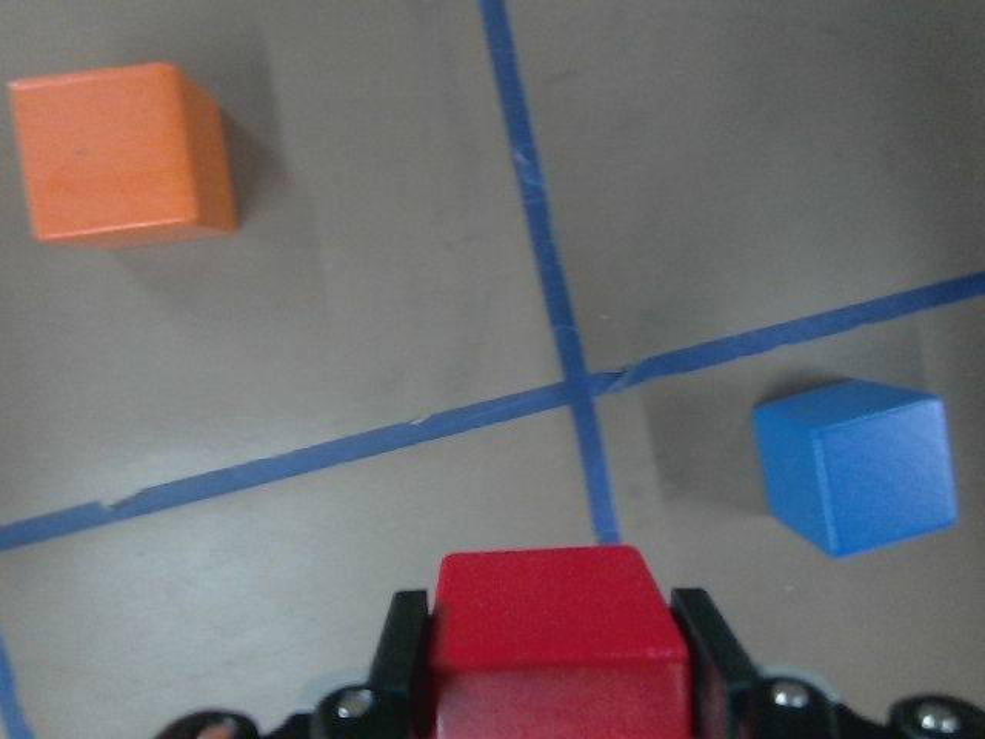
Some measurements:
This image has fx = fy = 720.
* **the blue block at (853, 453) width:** 6.5 cm
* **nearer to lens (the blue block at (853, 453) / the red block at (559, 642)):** the red block
